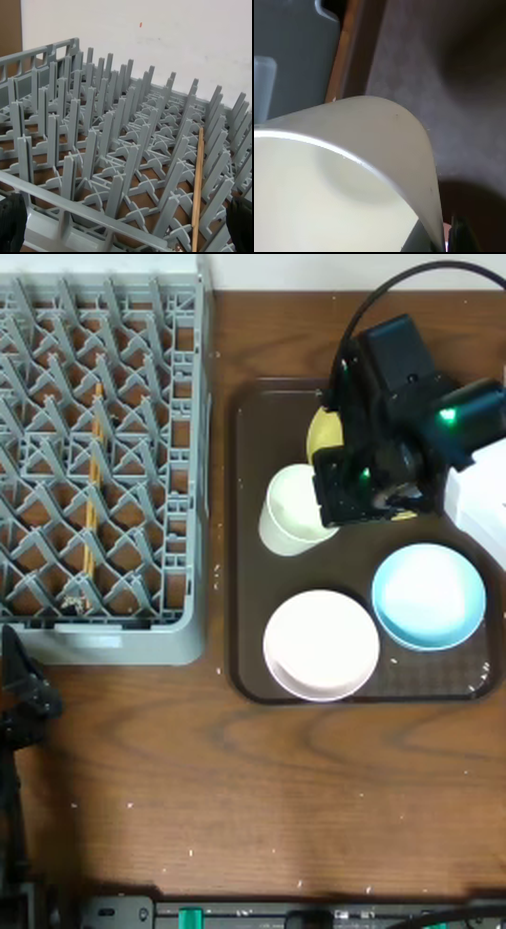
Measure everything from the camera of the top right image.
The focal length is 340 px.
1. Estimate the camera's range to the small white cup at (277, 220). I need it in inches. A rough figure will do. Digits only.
5
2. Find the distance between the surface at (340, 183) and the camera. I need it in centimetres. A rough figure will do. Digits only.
15
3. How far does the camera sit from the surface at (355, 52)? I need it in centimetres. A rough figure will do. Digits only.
26
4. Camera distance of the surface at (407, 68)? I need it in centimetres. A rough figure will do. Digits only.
24
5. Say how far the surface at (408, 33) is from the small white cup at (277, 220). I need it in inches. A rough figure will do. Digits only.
6
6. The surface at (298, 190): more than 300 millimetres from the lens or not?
no
